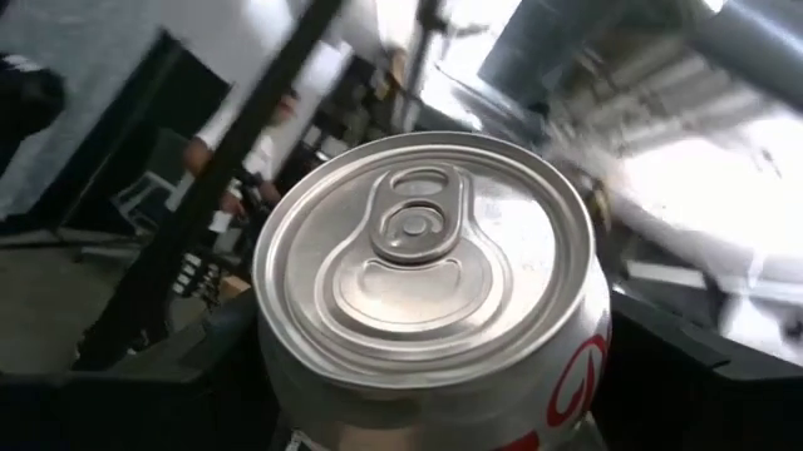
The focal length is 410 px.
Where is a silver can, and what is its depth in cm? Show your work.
Position in the image: (430, 283)
Edges: (256, 291), (607, 291)
Size in pixels = 607 − 256 = 351 px
True size ≈ 6.4 cm
Distance from the camera = focal length × true size / size in pixels = 410 × 6.4 / 351 = 7.5 cm
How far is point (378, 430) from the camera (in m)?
0.06
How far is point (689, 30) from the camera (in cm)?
196.0
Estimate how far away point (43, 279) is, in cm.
234.8
